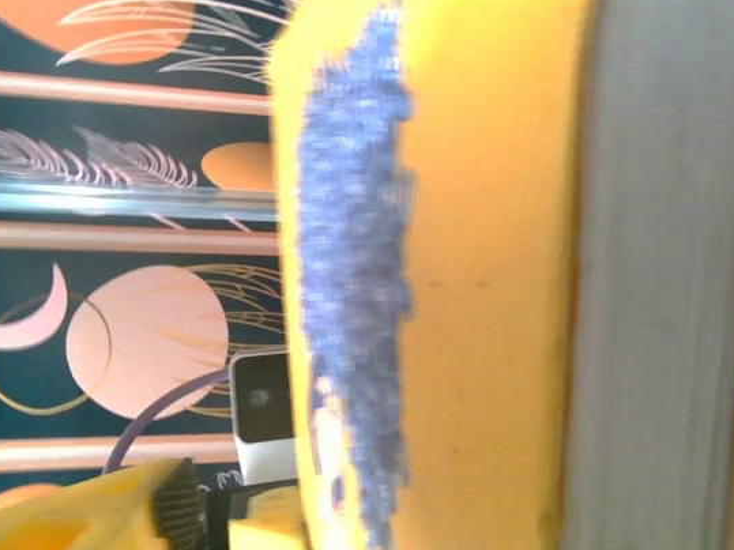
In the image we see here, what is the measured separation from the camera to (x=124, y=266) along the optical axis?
899mm

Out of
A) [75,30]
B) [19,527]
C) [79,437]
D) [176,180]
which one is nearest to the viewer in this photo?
[19,527]

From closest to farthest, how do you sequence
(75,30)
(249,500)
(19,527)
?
(19,527)
(249,500)
(75,30)

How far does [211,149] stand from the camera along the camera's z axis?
2.733ft

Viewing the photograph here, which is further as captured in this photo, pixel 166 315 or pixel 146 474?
pixel 166 315

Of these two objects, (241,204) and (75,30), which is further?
(241,204)

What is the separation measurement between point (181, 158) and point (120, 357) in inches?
13.06

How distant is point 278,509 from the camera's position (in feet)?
0.636

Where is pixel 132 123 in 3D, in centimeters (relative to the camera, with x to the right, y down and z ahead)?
(-33.5, -21.7, 76.2)

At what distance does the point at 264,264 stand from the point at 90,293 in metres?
0.287

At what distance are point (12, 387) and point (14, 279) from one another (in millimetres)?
172

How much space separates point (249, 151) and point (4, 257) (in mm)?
430

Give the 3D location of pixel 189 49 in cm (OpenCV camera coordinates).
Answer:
(-21.2, -27.0, 64.1)

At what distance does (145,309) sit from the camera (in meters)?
0.884

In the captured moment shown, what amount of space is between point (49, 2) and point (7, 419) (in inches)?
22.50

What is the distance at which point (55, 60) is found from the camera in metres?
0.642

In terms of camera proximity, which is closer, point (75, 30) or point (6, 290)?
point (75, 30)

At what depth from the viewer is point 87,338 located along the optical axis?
0.833 meters

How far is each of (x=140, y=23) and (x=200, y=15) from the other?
0.230ft

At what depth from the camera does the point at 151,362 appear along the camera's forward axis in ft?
2.810

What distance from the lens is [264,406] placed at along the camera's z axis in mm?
246

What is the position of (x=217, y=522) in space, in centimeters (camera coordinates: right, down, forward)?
(-6.4, 10.6, 22.6)

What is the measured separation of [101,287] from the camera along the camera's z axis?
87.8cm
